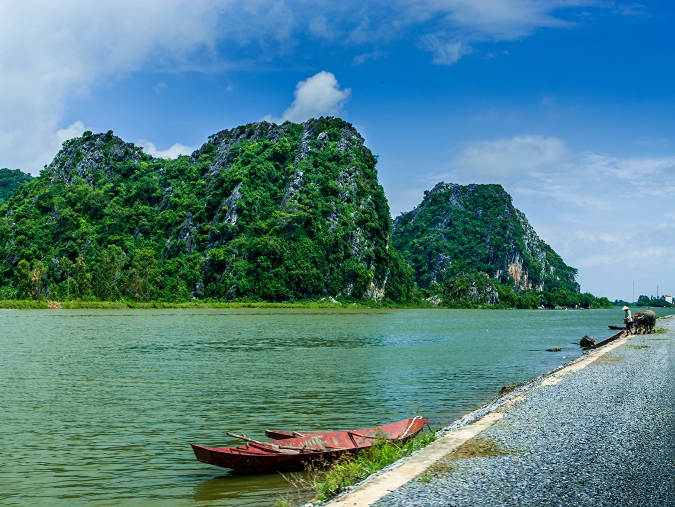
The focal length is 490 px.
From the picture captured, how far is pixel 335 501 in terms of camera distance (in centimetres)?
541

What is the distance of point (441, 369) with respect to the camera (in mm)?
21888

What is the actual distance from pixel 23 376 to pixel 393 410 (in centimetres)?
1485

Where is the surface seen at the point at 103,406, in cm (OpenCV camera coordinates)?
(-686, 447, 1418)

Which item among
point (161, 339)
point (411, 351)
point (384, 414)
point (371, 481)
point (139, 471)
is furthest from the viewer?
point (161, 339)

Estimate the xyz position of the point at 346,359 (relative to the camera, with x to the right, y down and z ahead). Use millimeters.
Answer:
(464, 5598, 25656)

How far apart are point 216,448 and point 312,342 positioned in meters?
26.8

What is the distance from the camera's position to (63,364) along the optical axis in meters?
22.1

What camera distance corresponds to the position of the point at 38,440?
1079 cm

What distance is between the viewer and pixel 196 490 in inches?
311

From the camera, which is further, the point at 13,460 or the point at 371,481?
the point at 13,460

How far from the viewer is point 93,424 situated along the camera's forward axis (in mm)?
12096

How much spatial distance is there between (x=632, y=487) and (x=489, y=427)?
3193mm

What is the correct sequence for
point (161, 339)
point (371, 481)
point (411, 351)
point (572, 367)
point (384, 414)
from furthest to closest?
1. point (161, 339)
2. point (411, 351)
3. point (572, 367)
4. point (384, 414)
5. point (371, 481)

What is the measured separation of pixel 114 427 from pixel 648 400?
1271cm

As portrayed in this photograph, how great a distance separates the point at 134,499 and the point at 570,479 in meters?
6.32

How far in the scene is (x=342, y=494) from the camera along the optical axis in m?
5.88

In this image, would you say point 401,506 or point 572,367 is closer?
point 401,506

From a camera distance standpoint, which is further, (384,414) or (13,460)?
(384,414)

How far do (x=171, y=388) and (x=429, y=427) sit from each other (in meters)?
9.97

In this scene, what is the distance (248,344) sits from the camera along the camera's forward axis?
32.6 metres

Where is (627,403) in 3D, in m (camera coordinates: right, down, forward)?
(6.57, 3.41, 11.05)

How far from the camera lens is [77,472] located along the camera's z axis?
28.7 ft
